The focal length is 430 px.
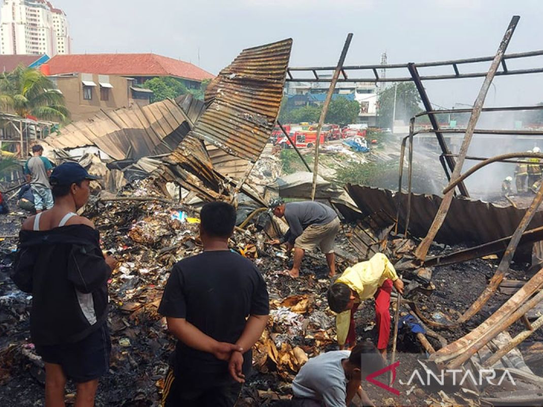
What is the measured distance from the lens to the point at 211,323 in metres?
1.90

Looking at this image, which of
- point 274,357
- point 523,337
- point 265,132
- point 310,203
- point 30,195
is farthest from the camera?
point 30,195

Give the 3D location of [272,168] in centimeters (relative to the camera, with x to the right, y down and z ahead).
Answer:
(2, -158, 1927)

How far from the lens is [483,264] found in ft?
21.8

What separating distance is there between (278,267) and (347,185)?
9.15ft

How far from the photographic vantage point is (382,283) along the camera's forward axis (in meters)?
3.83

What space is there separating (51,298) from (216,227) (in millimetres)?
919

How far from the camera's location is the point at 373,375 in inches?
126

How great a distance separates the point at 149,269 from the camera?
18.2ft

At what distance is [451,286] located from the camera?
230 inches

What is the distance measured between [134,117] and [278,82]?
8.31m

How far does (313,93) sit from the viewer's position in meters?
53.0

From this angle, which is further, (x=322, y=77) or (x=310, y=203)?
(x=322, y=77)

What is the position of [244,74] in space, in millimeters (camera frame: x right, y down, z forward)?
(-551, -2594, 8613)

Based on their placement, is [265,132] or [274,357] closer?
[274,357]

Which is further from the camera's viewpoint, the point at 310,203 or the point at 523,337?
the point at 310,203

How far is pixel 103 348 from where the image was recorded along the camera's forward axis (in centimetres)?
227

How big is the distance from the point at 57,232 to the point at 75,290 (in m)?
0.30

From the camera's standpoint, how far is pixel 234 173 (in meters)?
11.1

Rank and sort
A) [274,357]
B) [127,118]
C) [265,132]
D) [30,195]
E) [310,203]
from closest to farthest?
[274,357]
[310,203]
[265,132]
[30,195]
[127,118]

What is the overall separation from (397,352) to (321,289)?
158 centimetres

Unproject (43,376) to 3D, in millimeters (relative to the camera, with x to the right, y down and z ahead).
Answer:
(-1711, 1296, 3215)

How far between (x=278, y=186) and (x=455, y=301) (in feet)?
13.7
